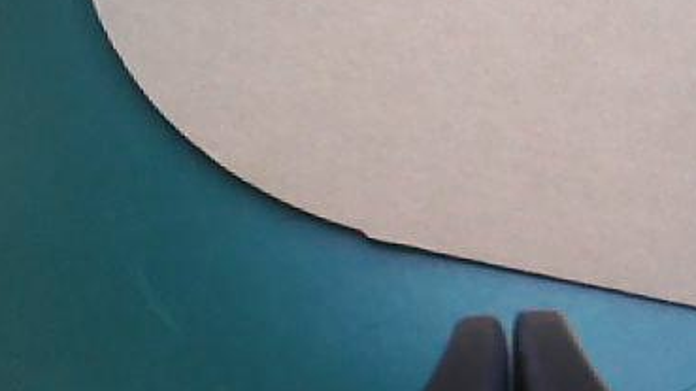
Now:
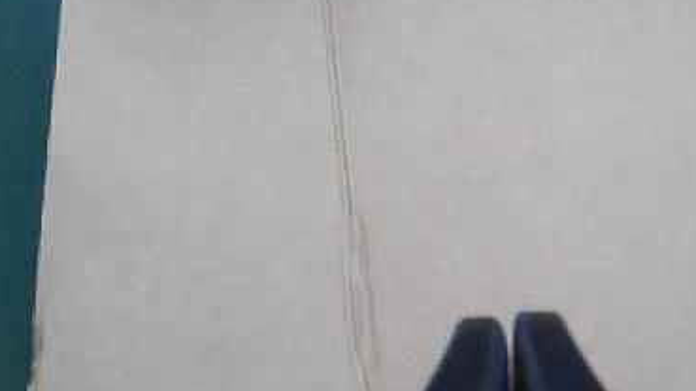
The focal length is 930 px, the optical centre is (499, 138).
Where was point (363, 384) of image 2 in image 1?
[392, 20]
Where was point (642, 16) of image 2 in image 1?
out of view
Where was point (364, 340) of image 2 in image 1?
out of view
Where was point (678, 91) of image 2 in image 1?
out of view
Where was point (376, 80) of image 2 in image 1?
out of view
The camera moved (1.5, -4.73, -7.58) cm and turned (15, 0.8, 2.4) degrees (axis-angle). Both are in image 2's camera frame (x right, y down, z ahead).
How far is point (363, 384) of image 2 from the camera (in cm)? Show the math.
In image 1: (392, 20)
Lens distortion: small
Corrected for the turn = (392, 20) rotated by (-15, -0.8, -2.4) degrees = (379, 270)
Shift in y = 270 - 384 = -114 px
Pixels from centre = 270 - 138 = 132 px
Depth = (focal length · move down - pixels from centre · move ahead) / shift = (930 · (-4.73) - 132 · (-7.58)) / (-114) = (-4398.9 - (-1000.56)) / (-114) = -3398.34 / (-114) = 29.8 cm
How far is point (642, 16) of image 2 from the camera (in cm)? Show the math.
In image 1: out of view, so can't triangulate
Estimated depth ≈ 40.0 cm
